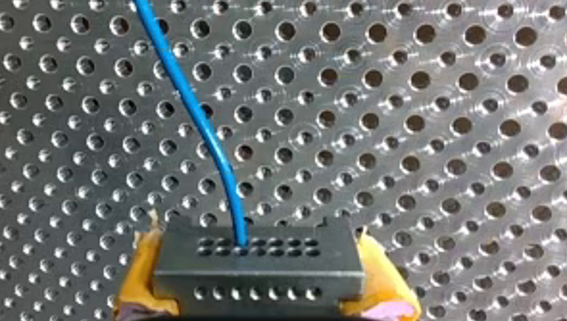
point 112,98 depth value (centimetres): 28.8
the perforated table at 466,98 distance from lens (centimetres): 26.2
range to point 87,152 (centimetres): 30.2
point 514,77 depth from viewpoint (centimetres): 25.9
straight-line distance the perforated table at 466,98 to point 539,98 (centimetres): 3.0
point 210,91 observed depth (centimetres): 27.8
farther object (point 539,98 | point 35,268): point 35,268
